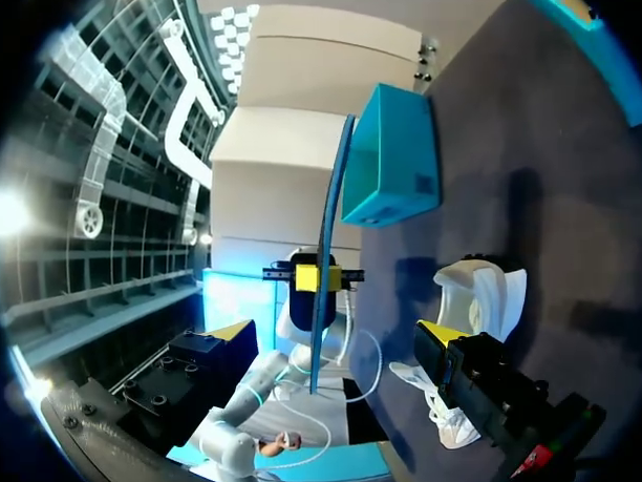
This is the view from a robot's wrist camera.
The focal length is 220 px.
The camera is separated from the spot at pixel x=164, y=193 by 4.50 metres.
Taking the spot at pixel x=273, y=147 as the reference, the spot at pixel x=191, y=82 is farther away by 1.58 metres.
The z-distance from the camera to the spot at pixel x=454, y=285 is 0.20 metres.
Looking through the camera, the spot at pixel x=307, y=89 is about 1.80 metres away.
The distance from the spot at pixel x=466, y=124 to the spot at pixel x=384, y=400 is 0.73 metres.
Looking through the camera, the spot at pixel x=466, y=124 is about 0.31 metres away.
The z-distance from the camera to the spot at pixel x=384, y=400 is 0.51 metres.
